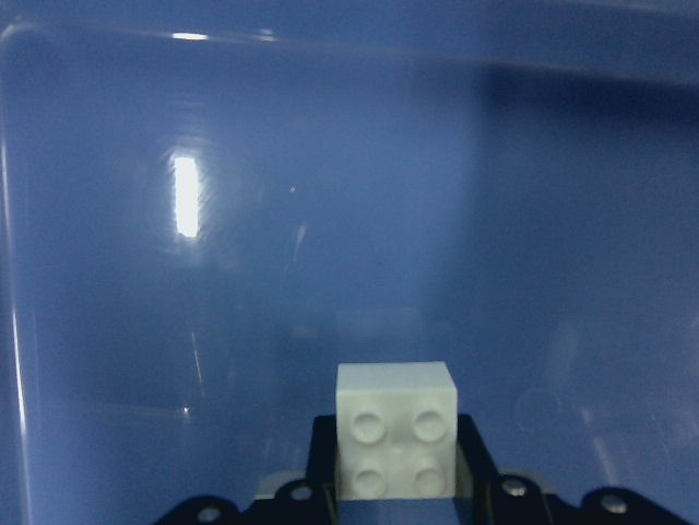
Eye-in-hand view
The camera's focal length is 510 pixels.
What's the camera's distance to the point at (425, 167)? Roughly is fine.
15 centimetres
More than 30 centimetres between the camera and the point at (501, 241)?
no
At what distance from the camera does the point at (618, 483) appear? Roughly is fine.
18 centimetres
